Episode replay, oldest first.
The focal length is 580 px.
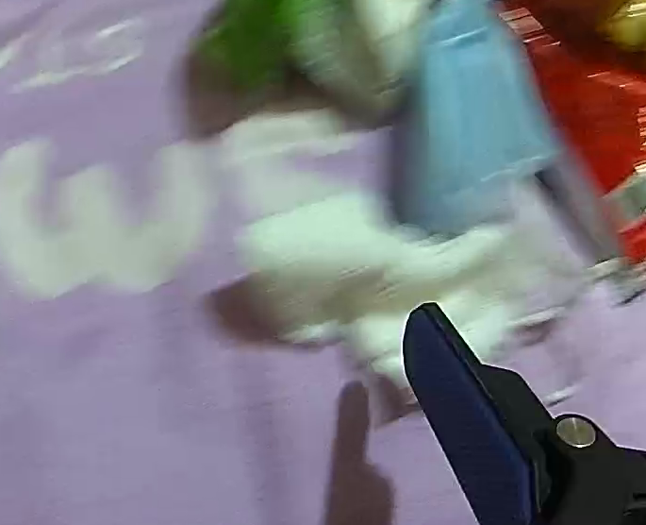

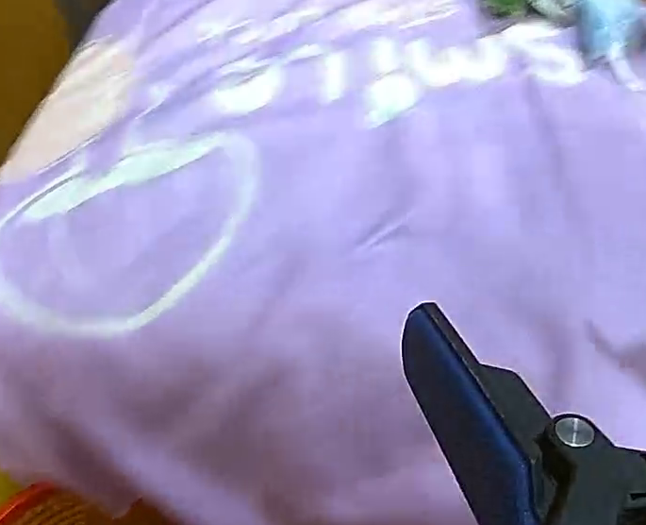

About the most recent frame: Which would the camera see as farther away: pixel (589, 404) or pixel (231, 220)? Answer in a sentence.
The more distant is pixel (231, 220).
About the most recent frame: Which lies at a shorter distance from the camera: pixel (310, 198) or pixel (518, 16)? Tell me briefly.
pixel (310, 198)
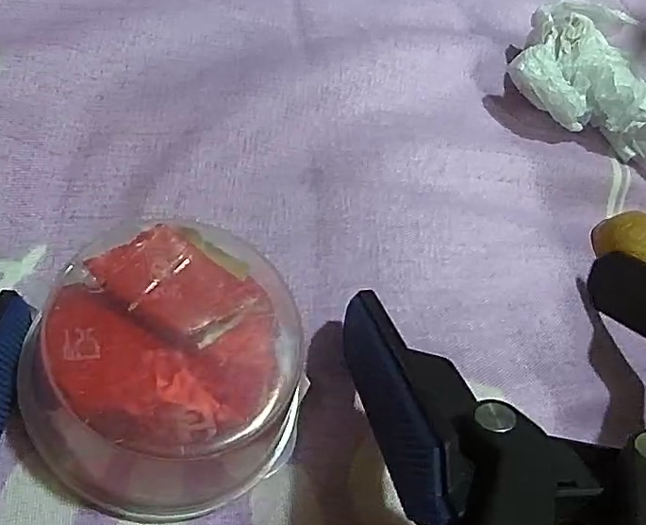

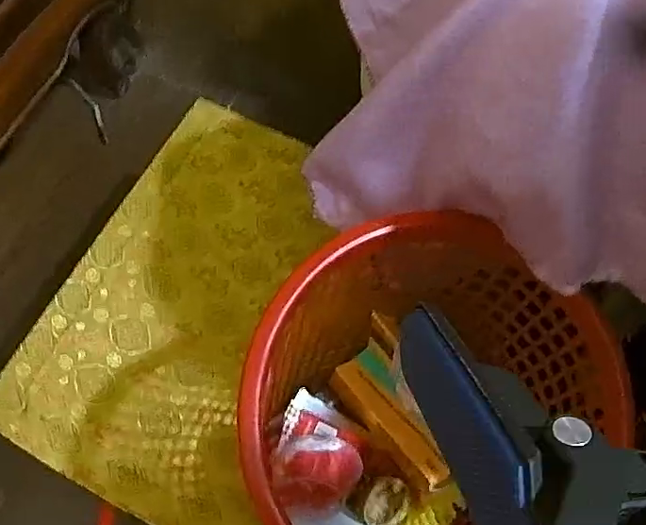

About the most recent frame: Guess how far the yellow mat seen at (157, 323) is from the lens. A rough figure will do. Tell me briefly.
Roughly 43 cm.
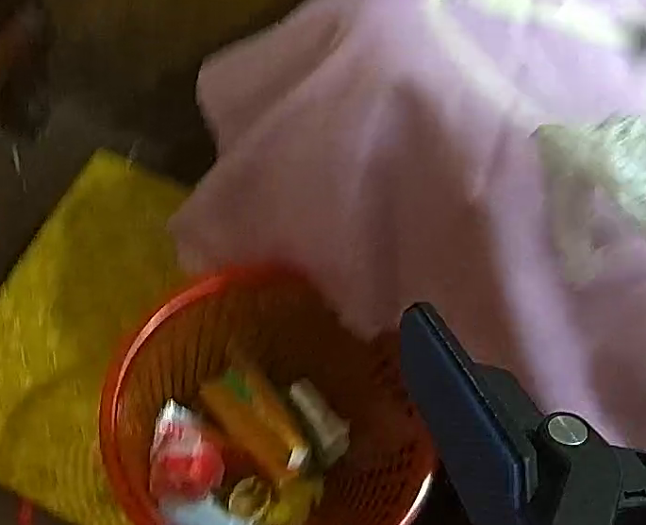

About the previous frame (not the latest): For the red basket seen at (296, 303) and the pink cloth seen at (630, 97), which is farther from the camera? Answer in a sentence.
It's the red basket.
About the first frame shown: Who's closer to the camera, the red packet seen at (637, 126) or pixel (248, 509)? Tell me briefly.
Going with pixel (248, 509).
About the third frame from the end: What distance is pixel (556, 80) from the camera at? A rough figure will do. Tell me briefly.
Roughly 18 cm.
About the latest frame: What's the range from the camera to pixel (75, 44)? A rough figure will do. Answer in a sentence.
Pixel (75, 44) sits about 69 cm away.
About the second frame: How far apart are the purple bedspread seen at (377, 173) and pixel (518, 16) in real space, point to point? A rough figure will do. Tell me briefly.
About 18 cm, straight-line.
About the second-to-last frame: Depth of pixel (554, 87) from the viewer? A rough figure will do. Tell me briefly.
Maybe 23 cm.
